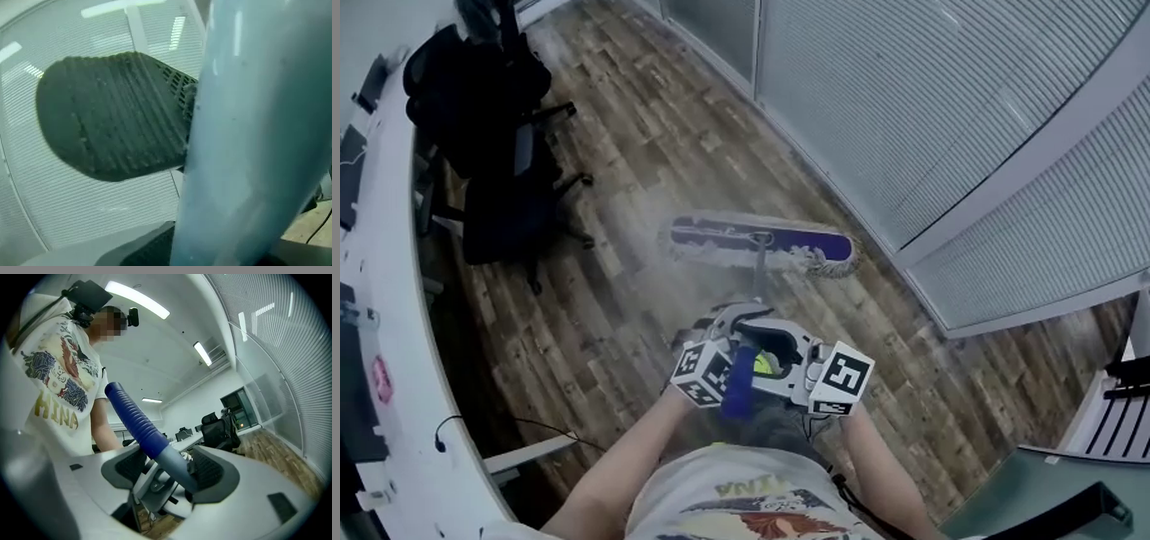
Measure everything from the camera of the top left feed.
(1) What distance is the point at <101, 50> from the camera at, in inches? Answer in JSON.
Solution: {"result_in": 37.7}
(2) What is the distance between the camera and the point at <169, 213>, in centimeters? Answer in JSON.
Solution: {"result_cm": 97.3}
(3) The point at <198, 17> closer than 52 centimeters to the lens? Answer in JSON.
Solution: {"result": false}
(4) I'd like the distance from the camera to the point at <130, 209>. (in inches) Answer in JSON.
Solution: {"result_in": 37.4}
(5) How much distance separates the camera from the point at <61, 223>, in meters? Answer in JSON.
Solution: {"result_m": 0.902}
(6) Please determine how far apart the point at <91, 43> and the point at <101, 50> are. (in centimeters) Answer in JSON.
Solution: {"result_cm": 10.1}
